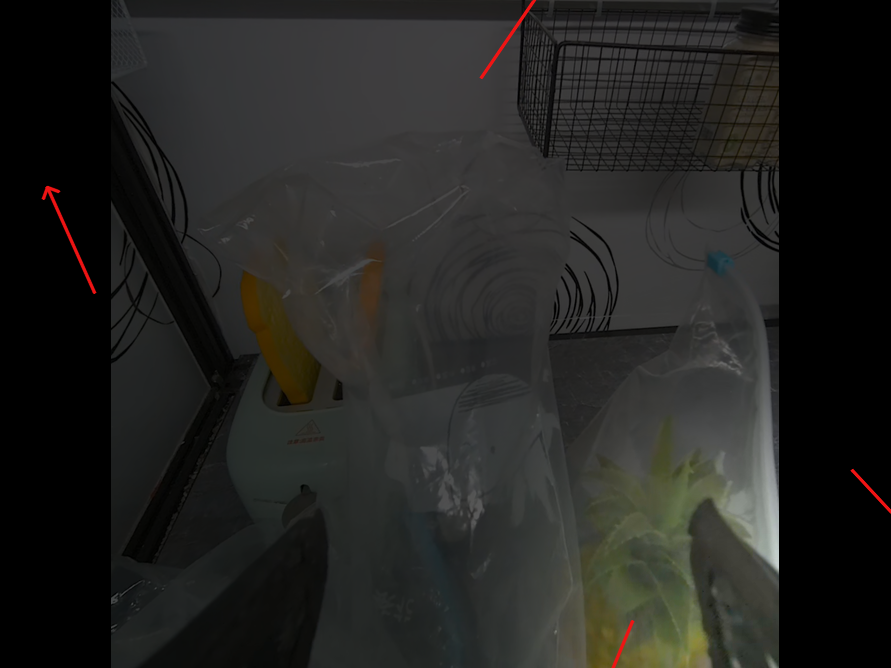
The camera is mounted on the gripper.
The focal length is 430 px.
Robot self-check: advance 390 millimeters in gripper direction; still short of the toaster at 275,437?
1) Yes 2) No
2)
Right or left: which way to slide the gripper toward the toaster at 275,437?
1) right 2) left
2)
